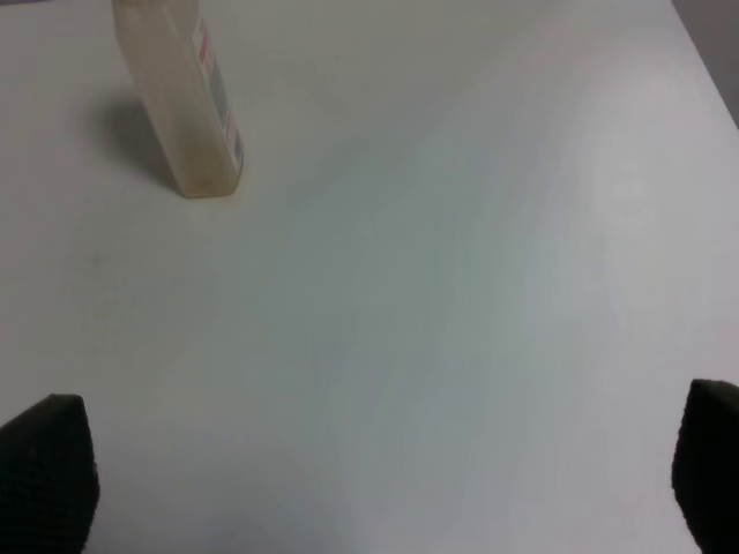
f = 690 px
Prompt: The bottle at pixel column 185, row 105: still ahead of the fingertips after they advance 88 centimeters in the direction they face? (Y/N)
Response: N

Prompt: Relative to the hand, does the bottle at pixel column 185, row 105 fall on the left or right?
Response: Should be left.

